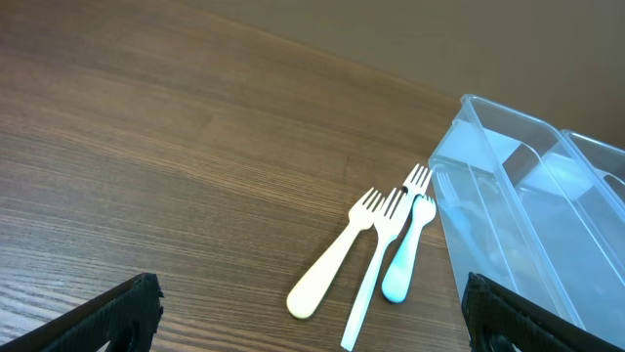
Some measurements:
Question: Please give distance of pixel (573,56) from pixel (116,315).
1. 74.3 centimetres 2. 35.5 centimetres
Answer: 1. 74.3 centimetres

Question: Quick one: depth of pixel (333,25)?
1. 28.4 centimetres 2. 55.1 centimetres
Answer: 2. 55.1 centimetres

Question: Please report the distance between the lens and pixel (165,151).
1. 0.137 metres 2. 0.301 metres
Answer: 2. 0.301 metres

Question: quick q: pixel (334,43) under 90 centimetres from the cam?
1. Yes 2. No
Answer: 1. Yes

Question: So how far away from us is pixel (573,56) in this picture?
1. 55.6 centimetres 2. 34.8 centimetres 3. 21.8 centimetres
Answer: 1. 55.6 centimetres

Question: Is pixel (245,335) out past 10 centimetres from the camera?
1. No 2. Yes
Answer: 2. Yes

